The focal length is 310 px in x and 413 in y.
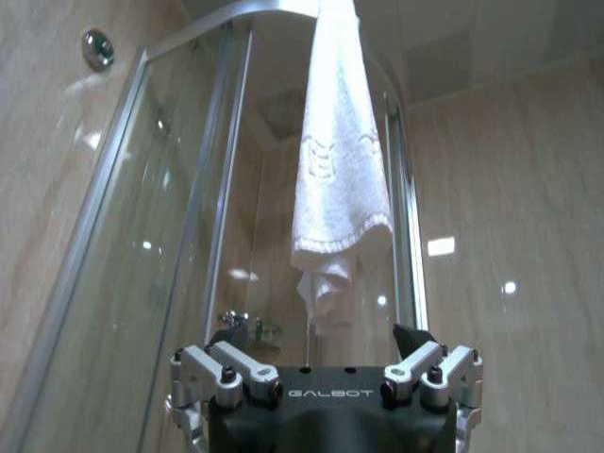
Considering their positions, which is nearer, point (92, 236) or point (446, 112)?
point (92, 236)

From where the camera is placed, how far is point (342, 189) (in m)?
0.617

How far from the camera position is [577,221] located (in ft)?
3.672

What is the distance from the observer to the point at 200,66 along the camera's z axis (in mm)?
1009

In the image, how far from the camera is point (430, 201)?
1392mm

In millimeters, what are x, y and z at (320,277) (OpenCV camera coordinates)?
(29, 67, 589)

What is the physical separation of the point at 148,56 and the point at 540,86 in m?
1.622

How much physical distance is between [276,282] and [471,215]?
919 millimetres

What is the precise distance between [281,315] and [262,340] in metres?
0.125

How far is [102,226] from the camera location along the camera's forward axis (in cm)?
86.2

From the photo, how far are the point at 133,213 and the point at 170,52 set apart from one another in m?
0.451

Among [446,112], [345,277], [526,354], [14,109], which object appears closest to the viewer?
[345,277]

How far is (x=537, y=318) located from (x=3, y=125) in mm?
1623

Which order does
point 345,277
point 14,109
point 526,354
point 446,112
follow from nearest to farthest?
1. point 345,277
2. point 14,109
3. point 526,354
4. point 446,112

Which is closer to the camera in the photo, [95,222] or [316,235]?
[316,235]

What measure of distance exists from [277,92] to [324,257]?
0.833m

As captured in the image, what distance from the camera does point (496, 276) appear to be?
1174 mm

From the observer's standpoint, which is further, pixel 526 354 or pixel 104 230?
pixel 526 354

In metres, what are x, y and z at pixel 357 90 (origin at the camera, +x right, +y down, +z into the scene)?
(0.118, -0.241, 0.697)

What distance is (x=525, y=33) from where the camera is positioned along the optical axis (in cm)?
127.6

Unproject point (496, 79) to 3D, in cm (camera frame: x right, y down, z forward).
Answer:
(90.1, -53.5, 143.7)

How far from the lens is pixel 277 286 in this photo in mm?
1539

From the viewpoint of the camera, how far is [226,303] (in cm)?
142.2
